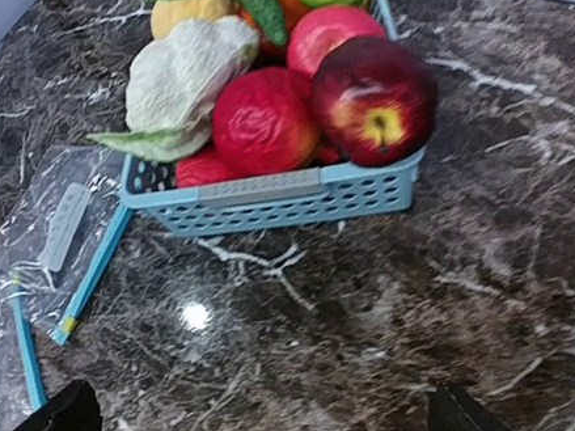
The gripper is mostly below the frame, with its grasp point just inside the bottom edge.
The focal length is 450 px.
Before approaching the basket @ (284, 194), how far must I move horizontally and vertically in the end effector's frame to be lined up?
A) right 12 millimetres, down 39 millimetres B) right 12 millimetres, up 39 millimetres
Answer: A
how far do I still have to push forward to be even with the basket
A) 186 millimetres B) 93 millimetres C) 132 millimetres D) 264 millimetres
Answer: A
